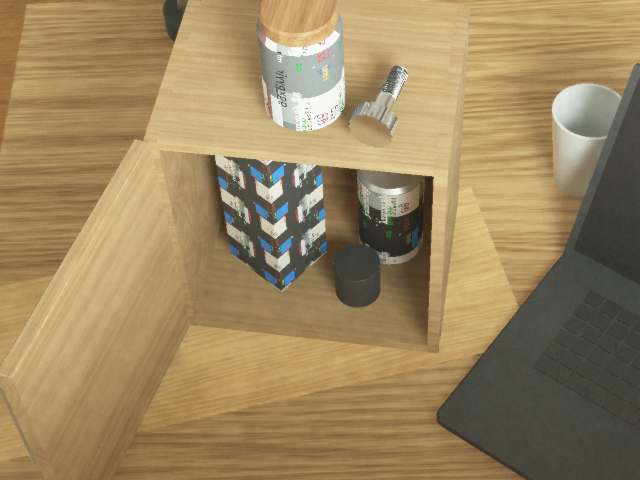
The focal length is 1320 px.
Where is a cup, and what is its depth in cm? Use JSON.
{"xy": [581, 119], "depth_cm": 140.3}
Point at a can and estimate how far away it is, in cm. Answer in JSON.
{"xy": [391, 214], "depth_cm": 128.3}
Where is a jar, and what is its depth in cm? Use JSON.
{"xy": [301, 62], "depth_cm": 103.6}
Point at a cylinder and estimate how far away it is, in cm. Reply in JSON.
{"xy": [357, 275], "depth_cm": 129.2}
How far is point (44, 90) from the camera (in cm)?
154.7
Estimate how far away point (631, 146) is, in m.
1.27
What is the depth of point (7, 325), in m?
1.34
